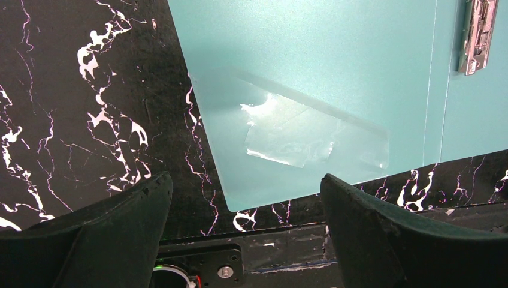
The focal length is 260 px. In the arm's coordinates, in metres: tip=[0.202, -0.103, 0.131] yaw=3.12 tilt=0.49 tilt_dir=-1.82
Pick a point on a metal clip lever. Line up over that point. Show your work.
Metal clip lever: at (480, 32)
Spot straight below the gripper: (232, 119)
Offset right in the image ≈ 0.232 m
Offset up in the image ≈ 0.080 m
Image right, in the arm's axes = (cos(yaw), sin(yaw)) = (cos(3.12), sin(3.12)) = (-1.000, 0.022)
Image up, in the arm's axes = (-sin(yaw), cos(yaw)) = (-0.022, -1.000)
Move = offset right * image right + offset up * image up = 0.232 * (-1.000, 0.022) + 0.080 * (-0.022, -1.000) = (-0.234, -0.075) m
Target = tip + move = (0.202, -0.103) + (-0.234, -0.075) = (-0.032, -0.178) m
Distance to move = sqrt((-0.234)^2 + (-0.075)^2) = 0.246 m
Lined up before the move (within 0.02 m)? 0.246 >= 0.02, so no
